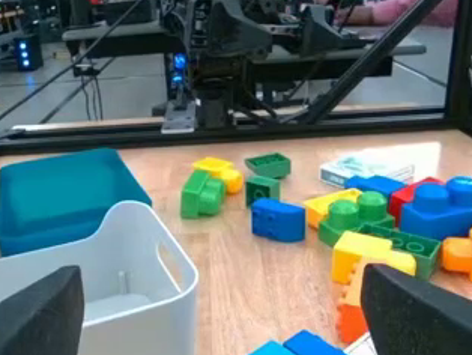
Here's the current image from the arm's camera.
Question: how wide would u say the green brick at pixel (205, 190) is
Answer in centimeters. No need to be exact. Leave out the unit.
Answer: 5

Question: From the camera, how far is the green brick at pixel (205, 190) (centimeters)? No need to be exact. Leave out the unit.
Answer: 53

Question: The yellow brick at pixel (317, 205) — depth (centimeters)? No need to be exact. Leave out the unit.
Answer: 47

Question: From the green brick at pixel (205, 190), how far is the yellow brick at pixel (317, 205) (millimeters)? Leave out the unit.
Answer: 120

